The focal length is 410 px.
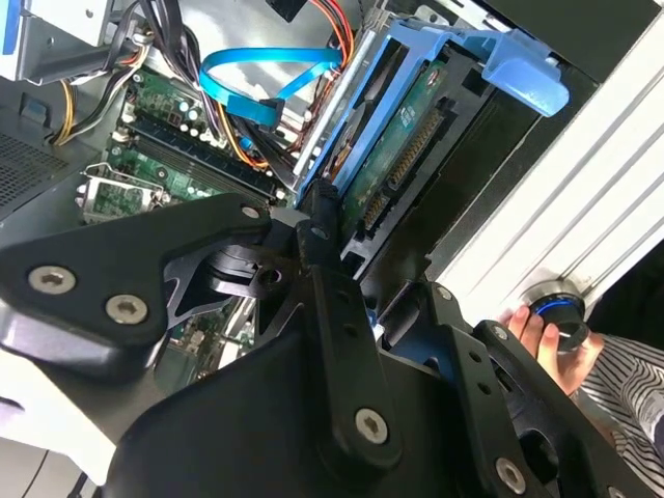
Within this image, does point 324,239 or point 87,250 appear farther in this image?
point 324,239

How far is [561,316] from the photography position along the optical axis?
17.13 inches

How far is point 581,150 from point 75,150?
1.532ft

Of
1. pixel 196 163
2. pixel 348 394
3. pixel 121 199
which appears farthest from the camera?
pixel 121 199

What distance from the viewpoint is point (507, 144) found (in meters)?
0.111

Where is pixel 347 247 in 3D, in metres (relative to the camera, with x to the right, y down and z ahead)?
(0.005, 0.000, 0.129)

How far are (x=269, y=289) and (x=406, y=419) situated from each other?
0.048 metres

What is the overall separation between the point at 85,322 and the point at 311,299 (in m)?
0.042

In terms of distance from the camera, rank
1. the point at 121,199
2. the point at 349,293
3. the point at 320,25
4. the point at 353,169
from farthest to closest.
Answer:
1. the point at 121,199
2. the point at 320,25
3. the point at 353,169
4. the point at 349,293

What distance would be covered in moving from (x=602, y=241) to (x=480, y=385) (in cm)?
43.7

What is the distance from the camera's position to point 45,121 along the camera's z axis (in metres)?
0.368

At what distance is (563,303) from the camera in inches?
17.48

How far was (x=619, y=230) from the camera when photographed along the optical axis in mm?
428

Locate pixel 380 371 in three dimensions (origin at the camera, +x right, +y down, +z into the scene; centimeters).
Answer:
(0.9, 2.3, 7.5)

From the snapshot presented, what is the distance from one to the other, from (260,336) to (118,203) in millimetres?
358

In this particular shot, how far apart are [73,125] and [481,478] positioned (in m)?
0.412

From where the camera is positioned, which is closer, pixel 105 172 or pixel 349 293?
pixel 349 293

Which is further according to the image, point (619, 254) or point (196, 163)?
point (619, 254)

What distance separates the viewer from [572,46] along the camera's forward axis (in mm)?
182

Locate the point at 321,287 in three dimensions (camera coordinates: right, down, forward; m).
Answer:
(-0.002, 0.009, 0.089)

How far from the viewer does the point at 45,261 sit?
0.219 ft

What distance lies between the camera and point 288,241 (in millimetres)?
117

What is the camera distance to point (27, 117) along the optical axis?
0.366m
